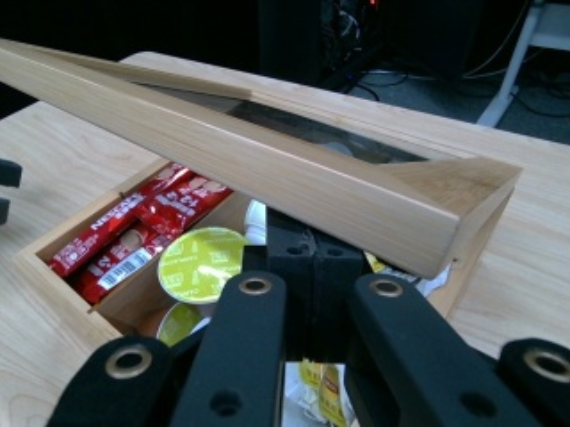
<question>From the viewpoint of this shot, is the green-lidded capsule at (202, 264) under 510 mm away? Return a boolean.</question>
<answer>true</answer>
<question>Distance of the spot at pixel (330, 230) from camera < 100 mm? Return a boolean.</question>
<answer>true</answer>
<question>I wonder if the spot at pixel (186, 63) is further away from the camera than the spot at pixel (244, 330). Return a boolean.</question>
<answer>true</answer>
